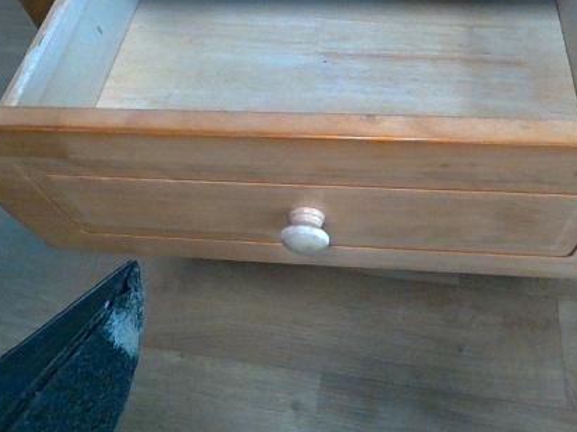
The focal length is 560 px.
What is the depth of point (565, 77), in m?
0.377
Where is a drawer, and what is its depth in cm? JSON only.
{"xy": [329, 130], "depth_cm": 23.5}
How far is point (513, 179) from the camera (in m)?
0.246
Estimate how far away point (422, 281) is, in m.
0.616
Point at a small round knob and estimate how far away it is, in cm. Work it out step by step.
Position in the image: (304, 229)
Endpoints: (299, 209), (308, 254)
Apparent size = sqrt((308 - 299)**2 + (254 - 209)**2) = 46 px
Actual size ~ 2.3 cm
Depth = focal length * actual size / apparent size = 560 * 2.3 / 46 = 28.0 cm
